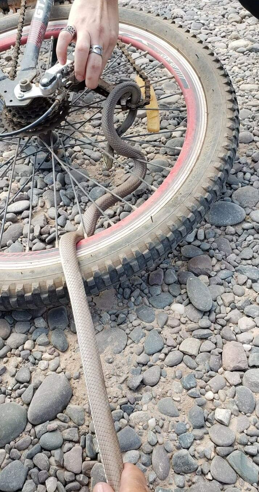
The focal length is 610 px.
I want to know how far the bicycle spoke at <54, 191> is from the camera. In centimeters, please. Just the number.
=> 129.4
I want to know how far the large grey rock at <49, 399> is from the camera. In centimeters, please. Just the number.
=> 108.7
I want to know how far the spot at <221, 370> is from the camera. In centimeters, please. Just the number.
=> 111.3
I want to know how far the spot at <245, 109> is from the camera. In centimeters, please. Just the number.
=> 159.1
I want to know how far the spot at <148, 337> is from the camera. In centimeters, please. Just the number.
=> 116.8
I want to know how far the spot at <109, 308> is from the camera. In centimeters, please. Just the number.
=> 122.5
